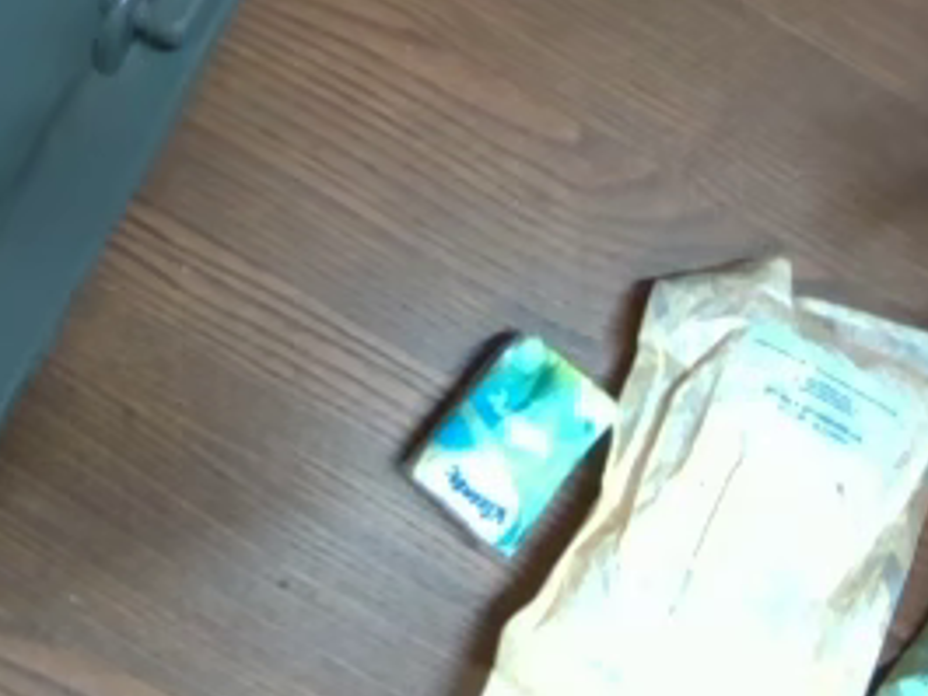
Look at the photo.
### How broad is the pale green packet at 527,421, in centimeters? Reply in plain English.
The true width of the pale green packet at 527,421 is 5.0 cm.

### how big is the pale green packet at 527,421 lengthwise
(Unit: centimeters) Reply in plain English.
From one end to the other, the pale green packet at 527,421 is roughly 7.3 cm.

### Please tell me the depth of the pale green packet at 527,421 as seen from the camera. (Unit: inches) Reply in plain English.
Seen from the camera, the pale green packet at 527,421 lies at a depth of 17.3 in.

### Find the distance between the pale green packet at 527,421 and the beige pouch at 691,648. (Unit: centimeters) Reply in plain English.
Taking depth into account, the pale green packet at 527,421 and the beige pouch at 691,648 are 10.8 cm apart.

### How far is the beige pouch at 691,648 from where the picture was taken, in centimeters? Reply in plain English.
The beige pouch at 691,648 lies at roughly 43.6 cm from the camera.

